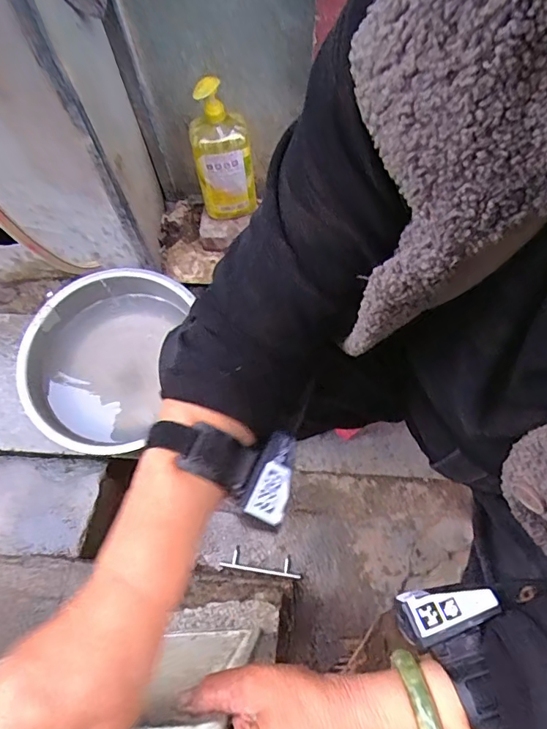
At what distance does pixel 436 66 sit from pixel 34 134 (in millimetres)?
687

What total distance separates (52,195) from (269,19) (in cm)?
44.9

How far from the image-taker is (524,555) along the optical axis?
1.344 feet

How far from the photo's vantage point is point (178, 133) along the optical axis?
0.993 metres

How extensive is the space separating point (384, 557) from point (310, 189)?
72.5 centimetres

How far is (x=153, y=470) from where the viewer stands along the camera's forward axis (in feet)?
1.056

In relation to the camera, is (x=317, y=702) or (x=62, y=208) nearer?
(x=317, y=702)

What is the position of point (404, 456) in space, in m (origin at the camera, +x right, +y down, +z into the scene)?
(0.248, 0.175, 0.894)

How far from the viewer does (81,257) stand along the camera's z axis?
0.975 meters

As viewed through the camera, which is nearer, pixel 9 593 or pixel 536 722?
pixel 536 722

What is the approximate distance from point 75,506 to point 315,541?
1.540ft

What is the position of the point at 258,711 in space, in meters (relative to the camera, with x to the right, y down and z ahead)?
(-0.009, 0.216, 0.291)

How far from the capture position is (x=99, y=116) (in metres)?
0.850

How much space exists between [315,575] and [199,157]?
78.7cm

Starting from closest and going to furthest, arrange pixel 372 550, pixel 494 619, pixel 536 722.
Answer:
pixel 536 722
pixel 494 619
pixel 372 550

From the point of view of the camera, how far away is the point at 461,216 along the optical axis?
0.193 metres

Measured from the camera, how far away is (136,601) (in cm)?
27.8

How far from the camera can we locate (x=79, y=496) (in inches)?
36.42

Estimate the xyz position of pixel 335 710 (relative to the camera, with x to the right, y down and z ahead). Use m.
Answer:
(0.039, 0.216, 0.291)

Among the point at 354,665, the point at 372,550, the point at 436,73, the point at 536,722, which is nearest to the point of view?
the point at 436,73

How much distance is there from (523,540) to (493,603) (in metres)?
0.117

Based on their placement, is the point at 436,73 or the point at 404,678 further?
the point at 404,678

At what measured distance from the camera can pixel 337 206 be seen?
25.4cm
